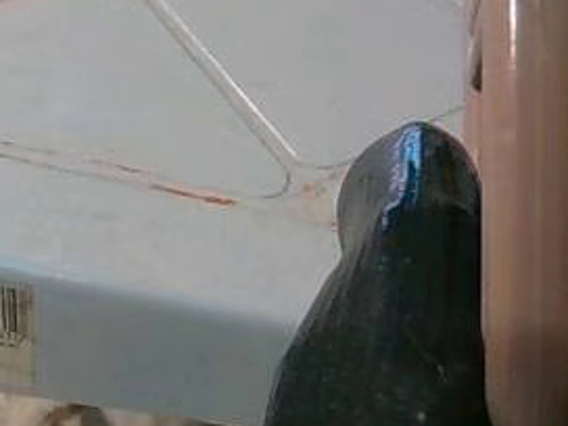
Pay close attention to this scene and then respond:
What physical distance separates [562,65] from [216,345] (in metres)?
0.14

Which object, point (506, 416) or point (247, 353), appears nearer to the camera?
point (506, 416)

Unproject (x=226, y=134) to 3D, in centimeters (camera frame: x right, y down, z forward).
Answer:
(-1.5, -2.1, 22.7)

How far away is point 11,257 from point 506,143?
0.476 feet

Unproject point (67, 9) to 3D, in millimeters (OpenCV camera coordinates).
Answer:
(-63, -60, 253)

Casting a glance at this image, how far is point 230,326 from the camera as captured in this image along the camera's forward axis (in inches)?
7.38

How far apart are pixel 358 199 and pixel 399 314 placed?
0.02 meters

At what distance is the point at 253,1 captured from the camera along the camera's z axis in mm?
278

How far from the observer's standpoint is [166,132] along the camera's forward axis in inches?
8.78

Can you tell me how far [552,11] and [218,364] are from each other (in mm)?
146

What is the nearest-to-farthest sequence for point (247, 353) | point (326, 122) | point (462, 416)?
1. point (462, 416)
2. point (247, 353)
3. point (326, 122)

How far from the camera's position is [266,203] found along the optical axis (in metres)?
0.21

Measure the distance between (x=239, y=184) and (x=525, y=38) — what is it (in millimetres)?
158

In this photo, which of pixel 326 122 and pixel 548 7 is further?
pixel 326 122

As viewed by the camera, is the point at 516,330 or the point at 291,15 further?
the point at 291,15

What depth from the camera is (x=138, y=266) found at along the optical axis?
0.623 feet

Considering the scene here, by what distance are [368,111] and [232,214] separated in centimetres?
6.2

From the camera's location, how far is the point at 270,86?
0.25 metres

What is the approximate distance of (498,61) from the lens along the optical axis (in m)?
0.06

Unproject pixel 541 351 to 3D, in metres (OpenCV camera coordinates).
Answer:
(0.018, 0.010, 0.058)

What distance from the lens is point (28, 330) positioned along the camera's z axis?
0.19 m

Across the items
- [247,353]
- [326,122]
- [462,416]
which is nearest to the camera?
[462,416]

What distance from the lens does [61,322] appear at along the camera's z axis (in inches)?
7.46
